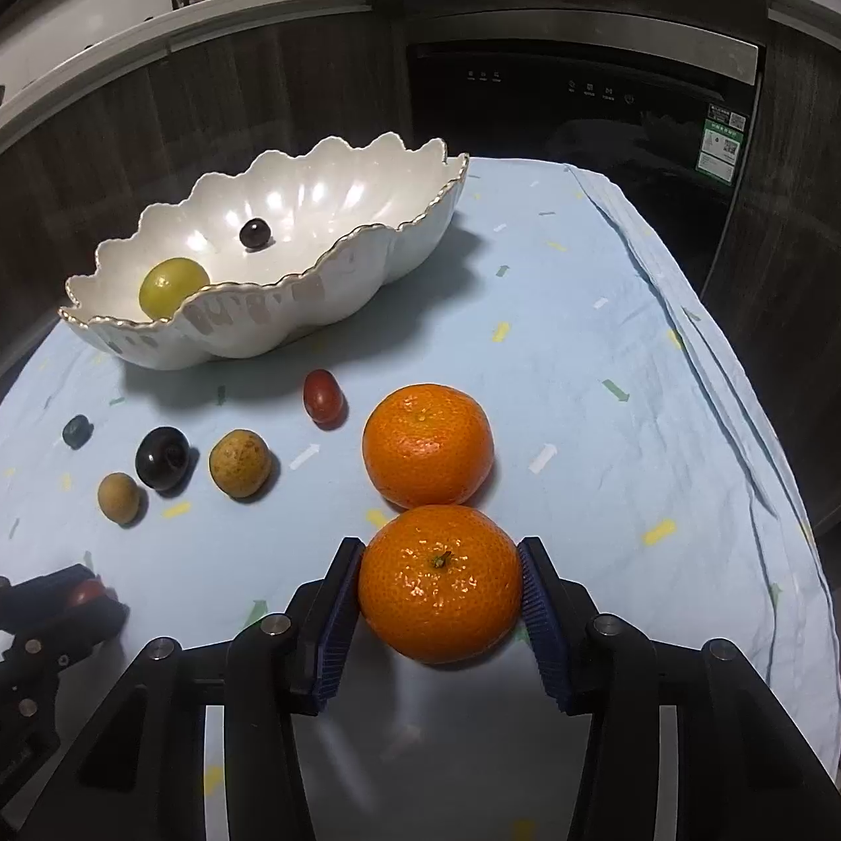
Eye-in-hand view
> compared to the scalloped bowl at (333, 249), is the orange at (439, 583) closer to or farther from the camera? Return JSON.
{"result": "closer"}
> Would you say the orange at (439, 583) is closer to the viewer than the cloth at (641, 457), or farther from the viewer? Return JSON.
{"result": "closer"}
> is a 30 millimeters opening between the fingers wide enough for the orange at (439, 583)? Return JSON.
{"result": false}
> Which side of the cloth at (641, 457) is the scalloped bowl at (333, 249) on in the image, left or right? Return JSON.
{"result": "left"}
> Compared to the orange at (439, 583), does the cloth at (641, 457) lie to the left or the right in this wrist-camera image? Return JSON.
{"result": "right"}
